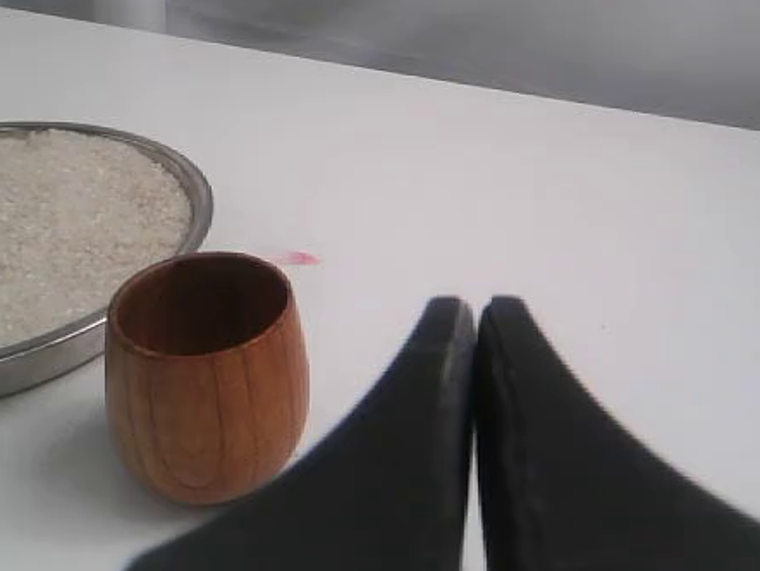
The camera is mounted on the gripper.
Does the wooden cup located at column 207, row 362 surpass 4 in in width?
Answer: no
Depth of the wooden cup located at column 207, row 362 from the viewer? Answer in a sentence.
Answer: The wooden cup located at column 207, row 362 appears at a camera distance of 289 mm.
